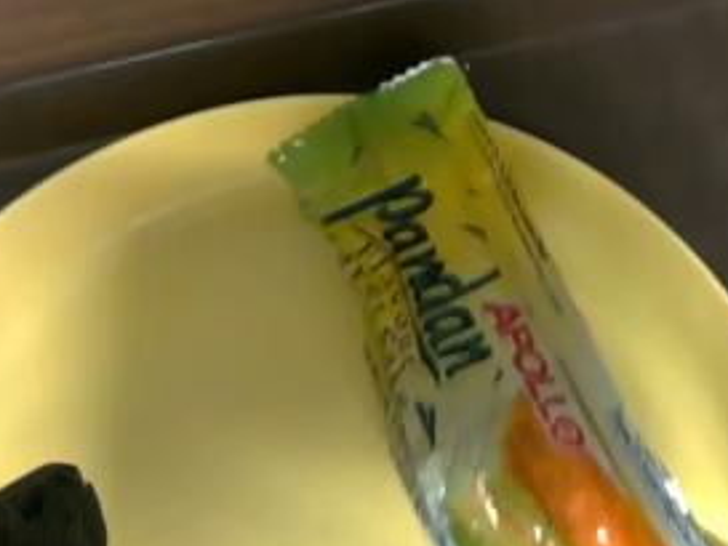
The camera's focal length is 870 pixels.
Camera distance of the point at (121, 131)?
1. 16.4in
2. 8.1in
2.
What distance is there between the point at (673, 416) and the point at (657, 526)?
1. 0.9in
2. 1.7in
1.
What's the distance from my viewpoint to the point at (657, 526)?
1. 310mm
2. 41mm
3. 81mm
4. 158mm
4.
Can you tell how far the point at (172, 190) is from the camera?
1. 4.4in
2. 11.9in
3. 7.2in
3.
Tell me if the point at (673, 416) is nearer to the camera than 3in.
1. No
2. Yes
1.
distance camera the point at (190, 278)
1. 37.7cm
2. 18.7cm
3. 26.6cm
2.
